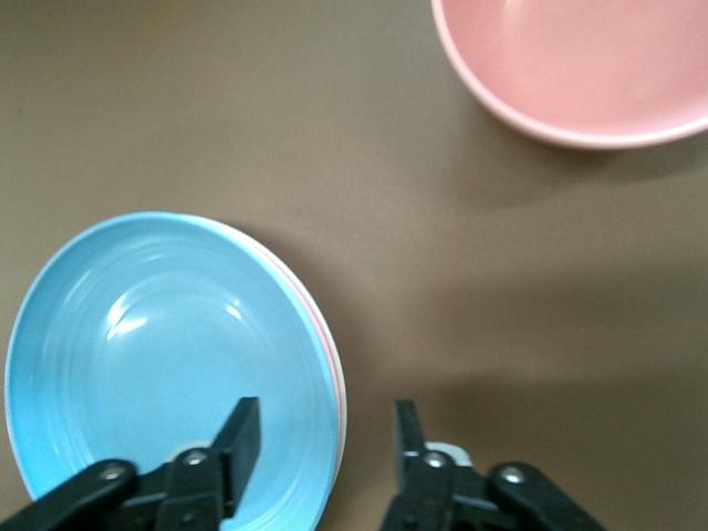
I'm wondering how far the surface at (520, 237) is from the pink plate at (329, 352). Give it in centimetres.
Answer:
10.9 centimetres
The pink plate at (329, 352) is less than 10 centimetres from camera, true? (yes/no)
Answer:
No
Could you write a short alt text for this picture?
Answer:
A black two-fingered gripper hovers near a stack of dishes with a blue one on top, with a pink bowl in the corner.
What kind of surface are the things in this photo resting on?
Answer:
They are resting on a plain, smooth brownish-beige surface.
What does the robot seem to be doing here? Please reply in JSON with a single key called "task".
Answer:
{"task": "handling or stacking dishes"}
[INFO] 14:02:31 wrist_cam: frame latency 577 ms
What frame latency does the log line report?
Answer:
577 ms
